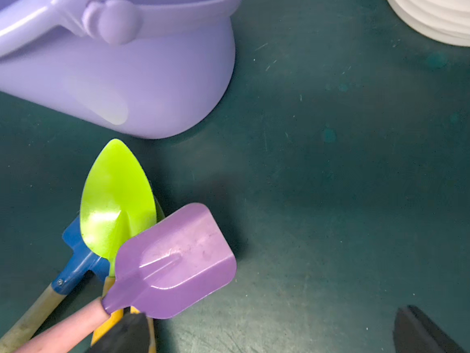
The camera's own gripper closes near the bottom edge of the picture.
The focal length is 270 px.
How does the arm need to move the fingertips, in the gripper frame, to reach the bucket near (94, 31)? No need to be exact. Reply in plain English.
Relative to the gripper's fingertips, the bucket near (94, 31) is positioned 69 millimetres left, 87 millimetres up and 56 millimetres forward.

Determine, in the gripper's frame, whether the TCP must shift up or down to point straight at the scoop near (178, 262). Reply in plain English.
In gripper coordinates, pointing straight at the scoop near (178, 262) requires the gripper to move down.

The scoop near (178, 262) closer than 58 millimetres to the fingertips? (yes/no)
No

